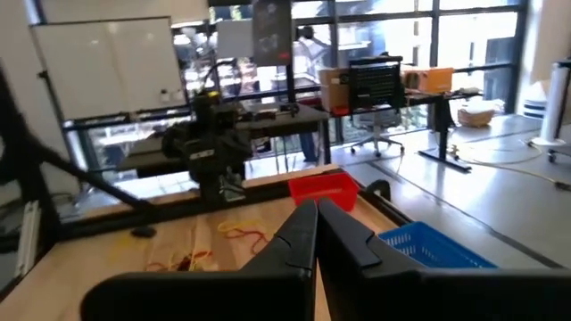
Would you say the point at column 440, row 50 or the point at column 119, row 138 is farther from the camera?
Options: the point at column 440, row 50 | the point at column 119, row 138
the point at column 440, row 50
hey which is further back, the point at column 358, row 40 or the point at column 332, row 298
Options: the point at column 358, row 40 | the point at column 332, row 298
the point at column 358, row 40
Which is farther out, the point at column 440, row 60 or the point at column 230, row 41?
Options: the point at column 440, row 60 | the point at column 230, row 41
the point at column 440, row 60
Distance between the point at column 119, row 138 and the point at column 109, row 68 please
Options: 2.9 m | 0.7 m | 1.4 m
0.7 m
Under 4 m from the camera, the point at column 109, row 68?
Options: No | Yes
Yes
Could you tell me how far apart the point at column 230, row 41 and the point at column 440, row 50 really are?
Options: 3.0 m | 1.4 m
3.0 m
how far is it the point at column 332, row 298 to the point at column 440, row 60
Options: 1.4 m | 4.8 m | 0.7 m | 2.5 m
4.8 m
